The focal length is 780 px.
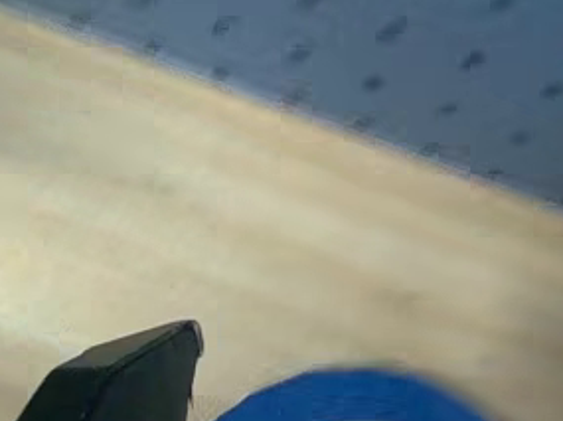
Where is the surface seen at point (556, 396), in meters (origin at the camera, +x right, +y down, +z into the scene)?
(0.087, 0.059, 0.235)

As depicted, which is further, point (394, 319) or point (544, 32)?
point (394, 319)

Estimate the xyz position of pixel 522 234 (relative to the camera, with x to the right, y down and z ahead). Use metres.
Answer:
(0.084, 0.008, 0.263)

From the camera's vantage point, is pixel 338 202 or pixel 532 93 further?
pixel 338 202

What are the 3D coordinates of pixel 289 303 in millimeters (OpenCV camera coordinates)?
(3, 29, 240)

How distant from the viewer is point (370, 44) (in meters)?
0.23

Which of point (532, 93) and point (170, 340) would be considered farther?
point (532, 93)

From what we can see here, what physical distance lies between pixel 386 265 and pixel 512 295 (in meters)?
0.04

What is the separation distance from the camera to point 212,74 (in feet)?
0.89

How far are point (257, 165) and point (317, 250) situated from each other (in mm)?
35

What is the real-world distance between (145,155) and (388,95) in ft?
0.26

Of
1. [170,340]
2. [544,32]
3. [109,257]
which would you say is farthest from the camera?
[109,257]

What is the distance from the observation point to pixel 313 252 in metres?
0.25

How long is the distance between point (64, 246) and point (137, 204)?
2.5cm

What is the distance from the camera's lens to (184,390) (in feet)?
0.33

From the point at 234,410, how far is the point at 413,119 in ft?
0.36

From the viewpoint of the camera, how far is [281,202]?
0.26m

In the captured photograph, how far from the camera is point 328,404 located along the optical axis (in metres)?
0.22

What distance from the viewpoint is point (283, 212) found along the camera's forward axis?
25.4 centimetres

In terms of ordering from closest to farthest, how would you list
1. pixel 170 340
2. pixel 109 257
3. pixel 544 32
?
pixel 170 340 < pixel 544 32 < pixel 109 257

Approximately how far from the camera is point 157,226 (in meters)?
0.25

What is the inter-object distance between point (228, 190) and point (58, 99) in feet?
0.20

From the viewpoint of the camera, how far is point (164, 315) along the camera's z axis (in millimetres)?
233
